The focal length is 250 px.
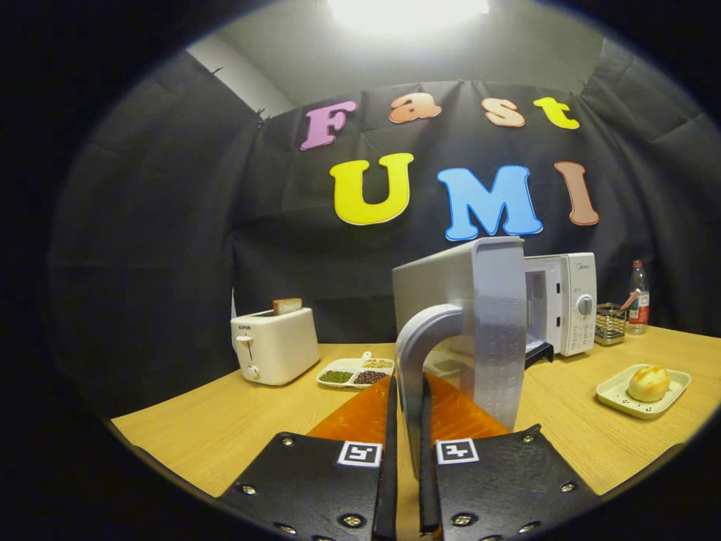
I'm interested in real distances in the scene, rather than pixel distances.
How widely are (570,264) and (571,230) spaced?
45.2 centimetres

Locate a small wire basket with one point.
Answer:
(610, 324)

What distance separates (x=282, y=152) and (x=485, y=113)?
3.021 ft

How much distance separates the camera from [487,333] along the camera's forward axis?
3.94 inches

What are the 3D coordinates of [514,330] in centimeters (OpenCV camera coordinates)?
(7.4, 3.4, 10.0)

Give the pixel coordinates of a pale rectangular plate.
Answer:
[615,394]

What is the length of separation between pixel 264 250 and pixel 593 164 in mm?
1402

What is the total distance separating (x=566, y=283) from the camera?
0.344 m

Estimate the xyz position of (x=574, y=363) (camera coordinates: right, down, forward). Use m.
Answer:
(0.410, 0.211, 0.310)

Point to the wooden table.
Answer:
[220, 427]

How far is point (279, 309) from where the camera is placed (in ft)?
1.708

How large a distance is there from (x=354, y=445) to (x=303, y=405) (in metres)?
0.368

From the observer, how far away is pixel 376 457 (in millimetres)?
56

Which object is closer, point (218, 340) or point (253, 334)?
point (253, 334)

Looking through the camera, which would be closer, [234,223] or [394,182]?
[394,182]

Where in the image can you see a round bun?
(649, 381)

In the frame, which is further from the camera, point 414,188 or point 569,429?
point 414,188

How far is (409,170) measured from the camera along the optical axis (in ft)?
2.660

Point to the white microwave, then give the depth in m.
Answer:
(571,300), 0.333 m

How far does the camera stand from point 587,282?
0.320m

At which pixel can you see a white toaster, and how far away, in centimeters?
(275, 345), 45.2 centimeters

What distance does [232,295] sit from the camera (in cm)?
92.9

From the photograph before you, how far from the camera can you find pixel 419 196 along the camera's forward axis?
790 millimetres
